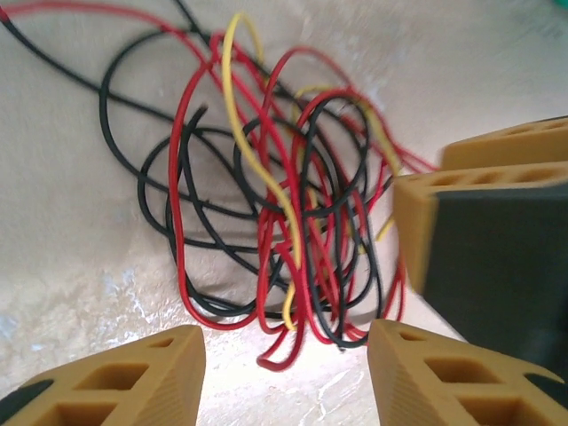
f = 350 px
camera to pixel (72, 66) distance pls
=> Roughly 6 in.
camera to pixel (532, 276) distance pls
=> Roughly 3 in.
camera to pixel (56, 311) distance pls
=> Roughly 6 in.
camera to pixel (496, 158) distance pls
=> Roughly 5 in.
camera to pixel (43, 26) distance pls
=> Roughly 6 in.
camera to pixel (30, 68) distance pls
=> Roughly 6 in.
